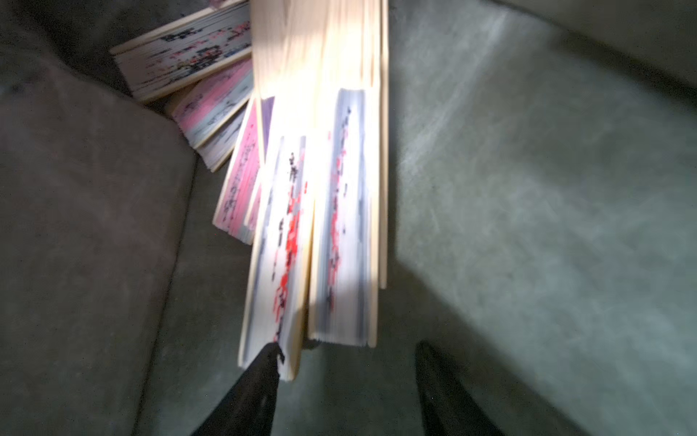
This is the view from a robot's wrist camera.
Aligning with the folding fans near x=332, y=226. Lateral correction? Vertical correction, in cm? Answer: left by 1 cm, up by 4 cm
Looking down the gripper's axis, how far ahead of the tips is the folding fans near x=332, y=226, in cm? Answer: 3 cm
